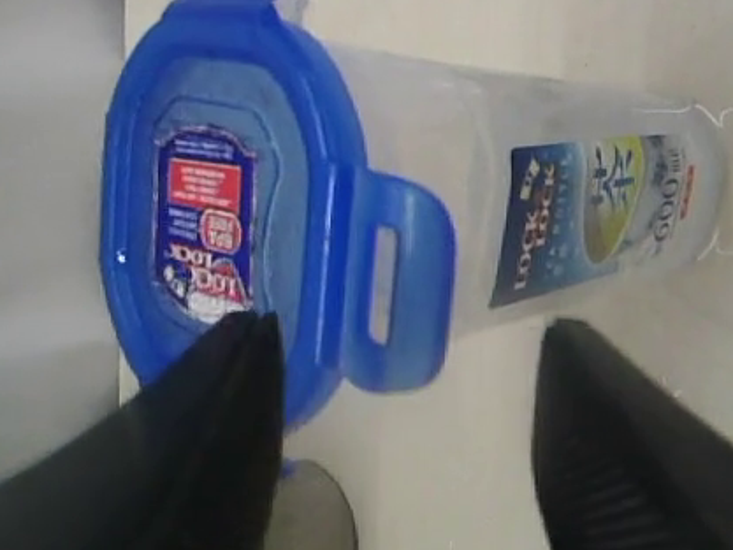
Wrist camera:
Q: How far is the blue lid @ <206, 106> from me, looking through this camera? In millimeters, please. Number only.
A: 162
Q: Give me the range from the camera to the surface at <679, 78>. In millimeters, please. Number only.
A: 272
Q: How far is the surface at <714, 65> from where the picture was taken? In millimeters, please. Number only.
A: 262
Q: is the surface at <326, 32> nearer to camera compared to the surface at <442, 183>
A: nope
Q: Compute the norm of the vector from the surface at <442, 183> to the blue lid @ <206, 106>. In millimeters, please. Number only.
A: 47
Q: How far does the camera sit from the surface at <312, 371>? In millimeters, please. Number only.
A: 146
